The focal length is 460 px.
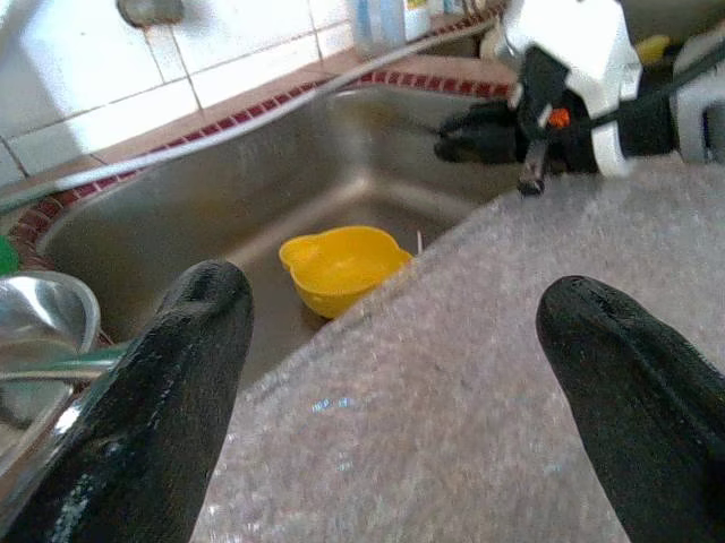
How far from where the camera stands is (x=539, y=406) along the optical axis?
5.82 inches

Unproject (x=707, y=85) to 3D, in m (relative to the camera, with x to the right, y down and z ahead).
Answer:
(0.153, -0.084, 0.203)

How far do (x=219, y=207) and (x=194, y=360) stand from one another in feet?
1.45

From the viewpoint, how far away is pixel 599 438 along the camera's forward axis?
79mm

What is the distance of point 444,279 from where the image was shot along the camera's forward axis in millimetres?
199

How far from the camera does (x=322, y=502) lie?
0.14 m

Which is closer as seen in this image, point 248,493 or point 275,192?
point 248,493

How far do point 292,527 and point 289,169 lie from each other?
453mm

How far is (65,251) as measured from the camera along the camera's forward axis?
1.232 feet

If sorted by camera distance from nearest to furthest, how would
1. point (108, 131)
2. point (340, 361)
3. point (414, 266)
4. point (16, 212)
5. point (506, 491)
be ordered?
point (506, 491)
point (340, 361)
point (414, 266)
point (16, 212)
point (108, 131)

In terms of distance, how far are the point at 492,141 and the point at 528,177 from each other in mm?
42

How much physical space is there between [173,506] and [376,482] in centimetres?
8.4

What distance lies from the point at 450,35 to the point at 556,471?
0.62m

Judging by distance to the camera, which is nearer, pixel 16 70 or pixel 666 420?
pixel 666 420

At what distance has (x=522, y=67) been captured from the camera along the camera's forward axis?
0.710ft

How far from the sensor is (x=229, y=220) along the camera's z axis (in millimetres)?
498

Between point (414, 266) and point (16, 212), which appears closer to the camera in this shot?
point (414, 266)

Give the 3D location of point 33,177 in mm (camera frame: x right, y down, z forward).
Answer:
(-316, -90, 427)

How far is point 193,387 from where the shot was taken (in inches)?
2.73

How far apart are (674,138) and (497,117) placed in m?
0.09

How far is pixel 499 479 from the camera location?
133mm

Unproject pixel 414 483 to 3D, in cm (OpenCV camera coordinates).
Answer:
(1.4, 6.3, 13.5)

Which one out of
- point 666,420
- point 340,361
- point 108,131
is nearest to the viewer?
point 666,420
